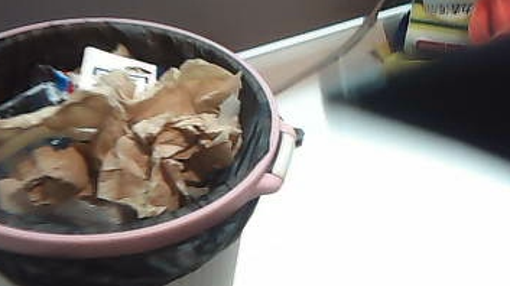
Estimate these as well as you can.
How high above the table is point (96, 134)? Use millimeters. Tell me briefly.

It's 271 millimeters up.

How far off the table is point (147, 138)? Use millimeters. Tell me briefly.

Its height is 278 millimeters.

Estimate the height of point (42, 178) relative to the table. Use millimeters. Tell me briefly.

Its height is 255 millimeters.

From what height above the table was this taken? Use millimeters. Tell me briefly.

It's 531 millimeters up.

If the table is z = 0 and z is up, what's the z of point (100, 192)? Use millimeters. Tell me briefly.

Its height is 252 millimeters.

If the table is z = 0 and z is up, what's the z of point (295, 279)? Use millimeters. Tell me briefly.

Its height is 0 millimeters.

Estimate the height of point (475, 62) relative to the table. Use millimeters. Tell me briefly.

Its height is 448 millimeters.

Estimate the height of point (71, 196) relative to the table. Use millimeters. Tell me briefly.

Its height is 241 millimeters.

